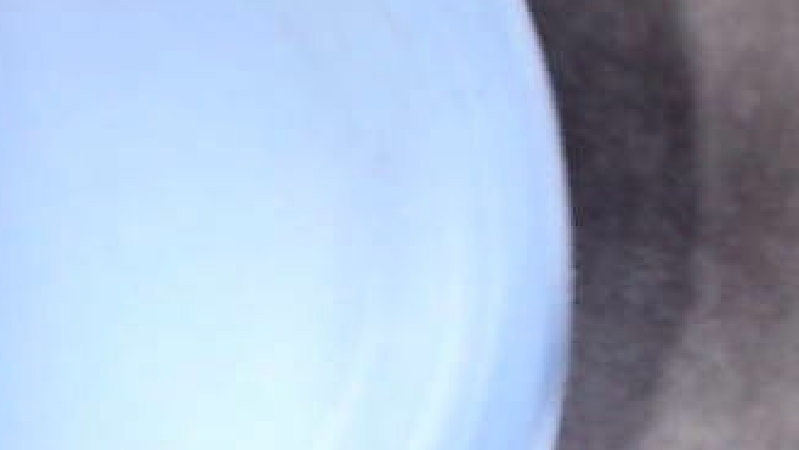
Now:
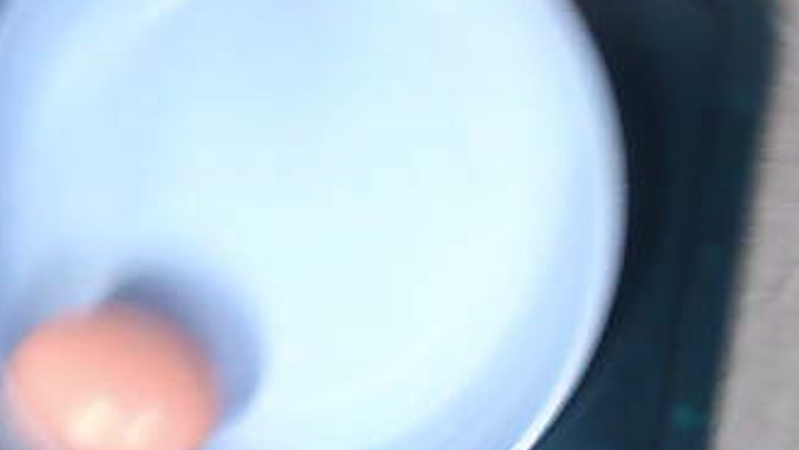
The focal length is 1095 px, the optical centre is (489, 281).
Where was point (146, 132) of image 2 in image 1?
out of view
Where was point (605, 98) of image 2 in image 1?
out of view
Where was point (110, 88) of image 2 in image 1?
out of view
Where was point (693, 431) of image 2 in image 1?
out of view
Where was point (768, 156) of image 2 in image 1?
out of view
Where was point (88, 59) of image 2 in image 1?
out of view
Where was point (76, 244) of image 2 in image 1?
out of view
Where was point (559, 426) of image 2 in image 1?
out of view
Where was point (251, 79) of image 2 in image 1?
out of view
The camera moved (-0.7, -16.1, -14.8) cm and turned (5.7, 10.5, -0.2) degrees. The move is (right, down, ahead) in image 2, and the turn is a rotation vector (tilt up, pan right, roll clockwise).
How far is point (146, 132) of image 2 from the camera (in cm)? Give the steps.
Match in image 1: out of view, so can't triangulate
Estimated depth ≈ 32.9 cm
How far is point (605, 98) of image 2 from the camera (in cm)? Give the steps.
Match in image 1: out of view, so can't triangulate
Estimated depth ≈ 30.1 cm
